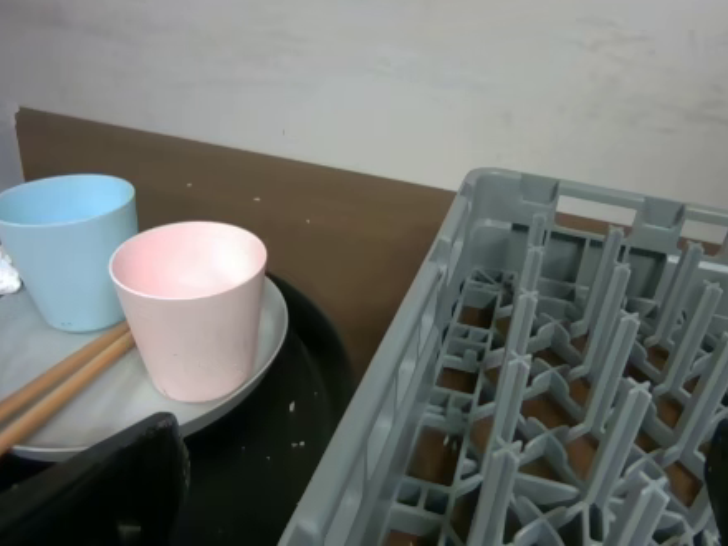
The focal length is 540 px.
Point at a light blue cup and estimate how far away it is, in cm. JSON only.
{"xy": [73, 245], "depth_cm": 30.7}
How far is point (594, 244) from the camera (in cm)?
43.0
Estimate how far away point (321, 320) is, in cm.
37.1
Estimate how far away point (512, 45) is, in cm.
55.3
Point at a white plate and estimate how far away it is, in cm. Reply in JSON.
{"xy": [7, 346], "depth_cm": 32.5}
